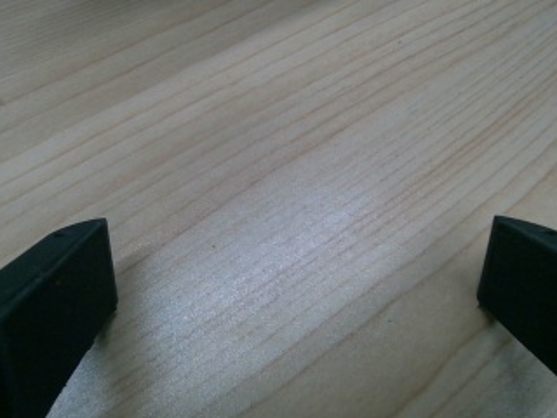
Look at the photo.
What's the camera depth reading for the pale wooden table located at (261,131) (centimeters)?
15.3 cm
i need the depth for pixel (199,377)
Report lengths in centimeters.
11.0 cm
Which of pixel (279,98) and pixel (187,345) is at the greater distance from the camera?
pixel (279,98)
